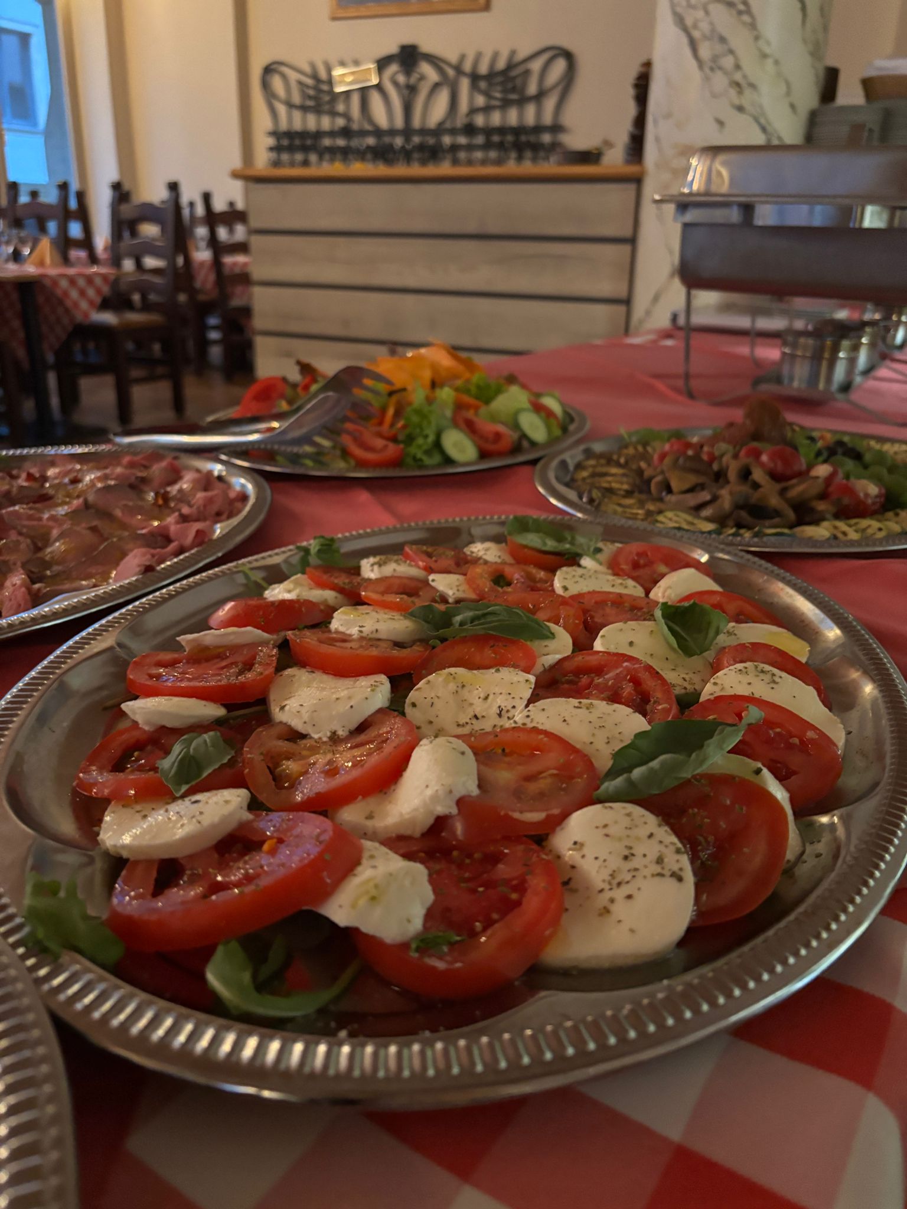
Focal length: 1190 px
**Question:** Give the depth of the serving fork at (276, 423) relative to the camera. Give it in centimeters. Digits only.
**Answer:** 111.5

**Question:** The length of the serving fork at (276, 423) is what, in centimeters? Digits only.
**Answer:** 26.0

